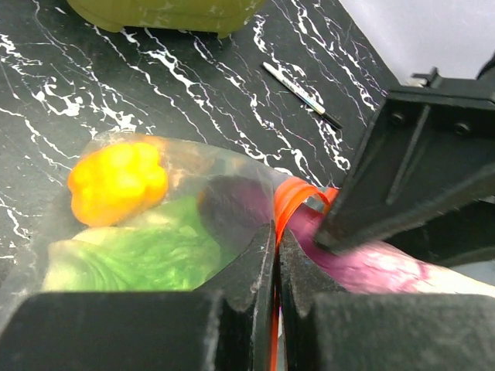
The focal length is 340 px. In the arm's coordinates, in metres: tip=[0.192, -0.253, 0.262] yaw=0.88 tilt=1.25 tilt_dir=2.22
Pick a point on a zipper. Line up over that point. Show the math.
Zipper: at (291, 197)
Spot straight below the gripper: (145, 265)
Offset right in the image ≈ -0.008 m (measured parallel to the ground, though from here the point appears right of the landing spot)
Offset up in the image ≈ 0.009 m
Image right, in the arm's axes = (cos(yaw), sin(yaw)) = (cos(0.88), sin(0.88)) = (0.637, 0.771)
Image up, in the arm's axes = (-sin(yaw), cos(yaw)) = (-0.771, 0.637)
Move = offset right × image right + offset up × image up = -0.008 × (0.637, 0.771) + 0.009 × (-0.771, 0.637) = (-0.012, 0.000) m
New position = tip + move = (0.192, -0.253) + (-0.012, 0.000) = (0.180, -0.253) m
Distance to move = √((-0.012)² + 0.000²) = 0.012 m
Lined up already (within 0.02 m)? 0.012 < 0.02, so yes
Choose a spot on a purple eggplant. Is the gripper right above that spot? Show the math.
Purple eggplant: at (380, 269)
Spot straight below the gripper: (145, 265)
Offset right in the image ≈ 0.040 m
Offset up in the image ≈ -0.017 m
Image right, in the arm's axes = (cos(yaw), sin(yaw)) = (cos(0.88), sin(0.88)) = (0.637, 0.771)
Image up, in the arm's axes = (-sin(yaw), cos(yaw)) = (-0.771, 0.637)
Move = offset right × image right + offset up × image up = 0.040 × (0.637, 0.771) + (-0.017) × (-0.771, 0.637) = (0.039, 0.020) m
New position = tip + move = (0.192, -0.253) + (0.039, 0.020) = (0.231, -0.233) m
Distance to move = √(0.039² + 0.020²) = 0.044 m
Lined up (within 0.02 m)? 0.044 ≥ 0.02, so no
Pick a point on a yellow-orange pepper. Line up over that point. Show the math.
Yellow-orange pepper: at (117, 182)
Spot straight below the gripper: (145, 265)
Offset right in the image ≈ -0.050 m
Offset up in the image ≈ 0.056 m
Image right, in the arm's axes = (cos(yaw), sin(yaw)) = (cos(0.88), sin(0.88)) = (0.637, 0.771)
Image up, in the arm's axes = (-sin(yaw), cos(yaw)) = (-0.771, 0.637)
Move = offset right × image right + offset up × image up = -0.050 × (0.637, 0.771) + 0.056 × (-0.771, 0.637) = (-0.075, -0.003) m
New position = tip + move = (0.192, -0.253) + (-0.075, -0.003) = (0.117, -0.256) m
Distance to move = √((-0.075)² + (-0.003)²) = 0.075 m
Lined up already (within 0.02 m)? 0.075 ≥ 0.02, so no
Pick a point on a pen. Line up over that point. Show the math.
Pen: at (300, 94)
Spot straight below the gripper: (145, 265)
Offset right in the image ≈ 0.199 m
Offset up in the image ≈ 0.270 m
Image right, in the arm's axes = (cos(yaw), sin(yaw)) = (cos(0.88), sin(0.88)) = (0.637, 0.771)
Image up, in the arm's axes = (-sin(yaw), cos(yaw)) = (-0.771, 0.637)
Move = offset right × image right + offset up × image up = 0.199 × (0.637, 0.771) + 0.270 × (-0.771, 0.637) = (-0.081, 0.325) m
New position = tip + move = (0.192, -0.253) + (-0.081, 0.325) = (0.111, 0.072) m
Distance to move = √((-0.081)² + 0.325²) = 0.335 m
Lined up already (within 0.02 m)? 0.335 ≥ 0.02, so no
